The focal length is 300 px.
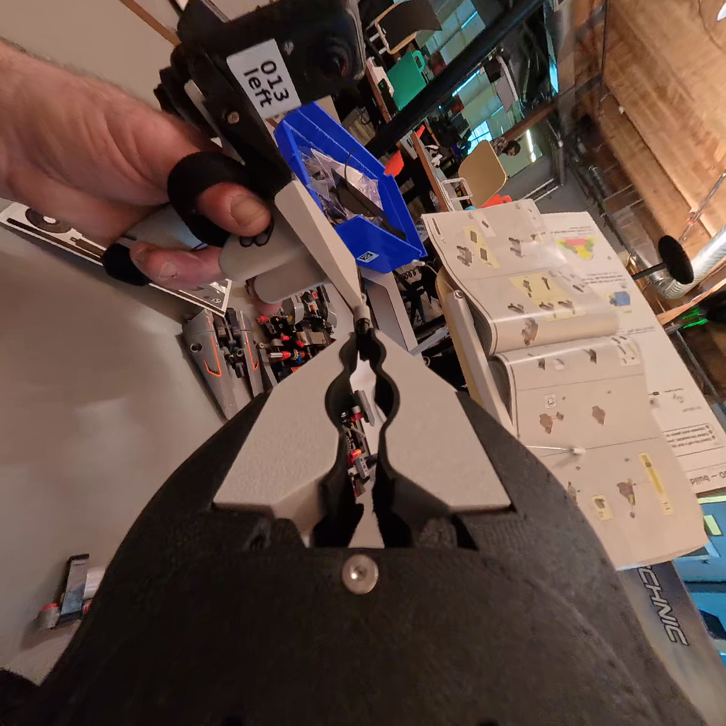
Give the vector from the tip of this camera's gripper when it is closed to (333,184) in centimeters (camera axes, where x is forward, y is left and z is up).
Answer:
(35.3, 5.0, 28.1)

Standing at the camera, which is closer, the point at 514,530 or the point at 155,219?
the point at 514,530

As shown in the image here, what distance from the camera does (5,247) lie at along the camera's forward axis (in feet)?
0.664

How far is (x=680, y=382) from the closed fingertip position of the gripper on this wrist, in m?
0.490

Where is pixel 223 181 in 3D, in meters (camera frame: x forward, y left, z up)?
(0.141, 0.065, 0.084)

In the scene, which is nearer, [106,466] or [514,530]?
[514,530]

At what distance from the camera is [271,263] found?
0.508 ft

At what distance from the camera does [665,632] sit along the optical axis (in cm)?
35.6

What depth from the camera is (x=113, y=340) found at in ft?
0.758

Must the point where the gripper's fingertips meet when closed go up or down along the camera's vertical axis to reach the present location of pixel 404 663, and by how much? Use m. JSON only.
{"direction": "down", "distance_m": 0.055}

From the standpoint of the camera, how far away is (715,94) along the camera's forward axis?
3203 mm

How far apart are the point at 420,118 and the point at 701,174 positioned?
5673 millimetres

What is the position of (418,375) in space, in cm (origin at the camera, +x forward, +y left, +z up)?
(10.2, -1.9, -0.4)

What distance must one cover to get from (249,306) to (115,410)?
0.564 ft

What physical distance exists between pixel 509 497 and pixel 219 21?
25.84 inches

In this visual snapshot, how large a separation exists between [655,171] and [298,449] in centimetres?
747.9

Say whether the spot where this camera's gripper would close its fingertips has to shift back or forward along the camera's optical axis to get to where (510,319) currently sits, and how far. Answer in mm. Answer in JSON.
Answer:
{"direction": "forward", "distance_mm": 217}

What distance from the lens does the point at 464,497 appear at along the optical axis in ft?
0.214

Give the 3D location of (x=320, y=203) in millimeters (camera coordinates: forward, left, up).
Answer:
(500, 70, 261)

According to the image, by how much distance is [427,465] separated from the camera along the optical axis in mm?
72

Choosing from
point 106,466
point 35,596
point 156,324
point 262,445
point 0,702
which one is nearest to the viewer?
point 262,445

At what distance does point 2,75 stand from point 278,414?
0.194 metres

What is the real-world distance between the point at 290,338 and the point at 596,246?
0.504 meters

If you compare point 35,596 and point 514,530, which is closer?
point 514,530

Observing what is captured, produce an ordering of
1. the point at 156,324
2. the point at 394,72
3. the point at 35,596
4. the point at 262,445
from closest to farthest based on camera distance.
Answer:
the point at 262,445 → the point at 35,596 → the point at 156,324 → the point at 394,72

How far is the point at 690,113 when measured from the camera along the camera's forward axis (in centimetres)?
396.4

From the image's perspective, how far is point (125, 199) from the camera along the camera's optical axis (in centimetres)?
16.0
